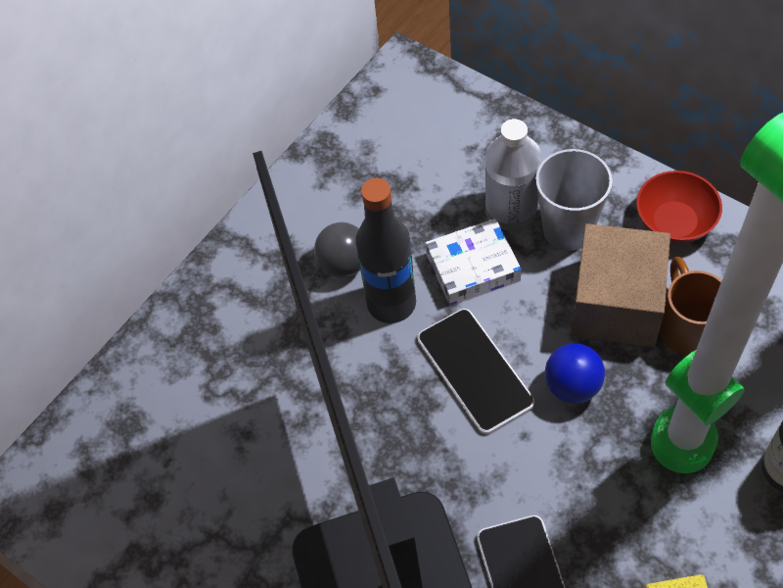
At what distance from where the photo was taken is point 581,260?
1.281 metres

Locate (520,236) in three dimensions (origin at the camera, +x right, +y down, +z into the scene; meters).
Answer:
(0.159, -0.071, 1.400)

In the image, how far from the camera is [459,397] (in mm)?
1287

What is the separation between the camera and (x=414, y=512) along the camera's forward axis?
122.0 centimetres

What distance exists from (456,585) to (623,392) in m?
0.294

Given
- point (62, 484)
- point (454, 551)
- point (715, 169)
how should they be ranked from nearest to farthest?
point (454, 551) → point (62, 484) → point (715, 169)

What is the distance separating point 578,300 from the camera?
125.5cm

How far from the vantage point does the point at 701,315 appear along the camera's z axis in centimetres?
132.3

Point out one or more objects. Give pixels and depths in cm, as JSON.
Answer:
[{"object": "box", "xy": [473, 262], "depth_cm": 135.3}, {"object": "bottle", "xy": [385, 256], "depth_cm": 122.7}]

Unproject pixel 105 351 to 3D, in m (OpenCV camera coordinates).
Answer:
(-0.344, 0.069, 1.359)

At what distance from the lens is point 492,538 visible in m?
1.201

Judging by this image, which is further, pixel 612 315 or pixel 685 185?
pixel 685 185

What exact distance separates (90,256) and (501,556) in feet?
1.918

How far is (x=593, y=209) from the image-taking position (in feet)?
4.249

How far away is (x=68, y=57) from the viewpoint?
1.132 m

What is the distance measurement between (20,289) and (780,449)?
0.830 m

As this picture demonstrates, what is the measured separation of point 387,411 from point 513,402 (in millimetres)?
144

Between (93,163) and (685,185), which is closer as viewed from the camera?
(93,163)
